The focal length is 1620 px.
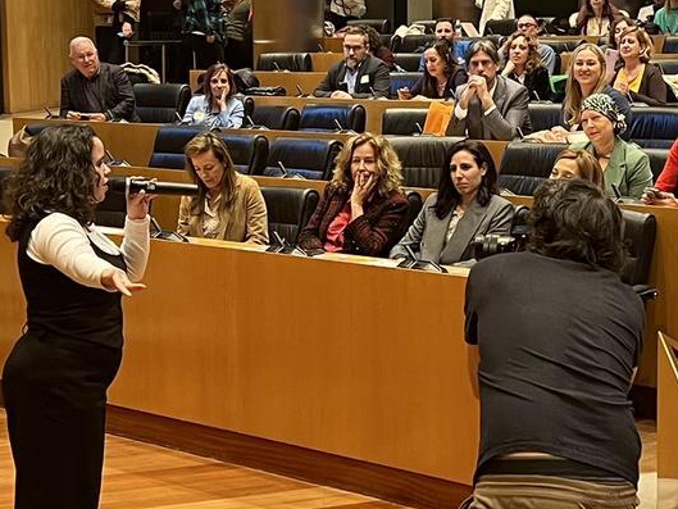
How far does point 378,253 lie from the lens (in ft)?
19.5

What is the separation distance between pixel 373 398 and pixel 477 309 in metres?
1.92

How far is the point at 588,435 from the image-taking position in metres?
3.04

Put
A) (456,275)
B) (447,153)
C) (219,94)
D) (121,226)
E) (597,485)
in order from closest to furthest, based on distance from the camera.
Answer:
(597,485) → (456,275) → (447,153) → (121,226) → (219,94)

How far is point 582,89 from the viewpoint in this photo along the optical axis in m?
7.47

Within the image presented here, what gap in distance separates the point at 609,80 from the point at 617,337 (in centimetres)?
537

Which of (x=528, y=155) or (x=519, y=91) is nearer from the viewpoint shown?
(x=528, y=155)

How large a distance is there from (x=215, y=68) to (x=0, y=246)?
343 cm

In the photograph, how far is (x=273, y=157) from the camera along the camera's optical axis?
25.4 feet

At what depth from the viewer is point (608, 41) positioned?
1108cm

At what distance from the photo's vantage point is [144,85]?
11.1 meters

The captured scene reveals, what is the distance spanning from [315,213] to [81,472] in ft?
8.64

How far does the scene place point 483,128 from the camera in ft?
25.7

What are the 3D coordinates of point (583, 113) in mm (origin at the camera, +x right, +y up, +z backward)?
(944, 544, -6199)

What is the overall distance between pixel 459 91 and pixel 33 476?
15.4ft

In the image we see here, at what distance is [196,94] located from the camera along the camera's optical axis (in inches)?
399

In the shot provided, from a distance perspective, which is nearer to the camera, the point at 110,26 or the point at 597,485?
the point at 597,485

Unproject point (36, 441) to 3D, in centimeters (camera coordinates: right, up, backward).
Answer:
(-68, -42, -373)

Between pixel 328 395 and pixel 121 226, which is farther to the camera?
pixel 121 226

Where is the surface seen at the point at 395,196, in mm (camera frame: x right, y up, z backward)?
(211, 215, -6032)

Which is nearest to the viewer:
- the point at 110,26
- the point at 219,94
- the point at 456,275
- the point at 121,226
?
the point at 456,275

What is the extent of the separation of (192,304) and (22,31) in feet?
30.3

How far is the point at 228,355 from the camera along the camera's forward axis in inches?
219
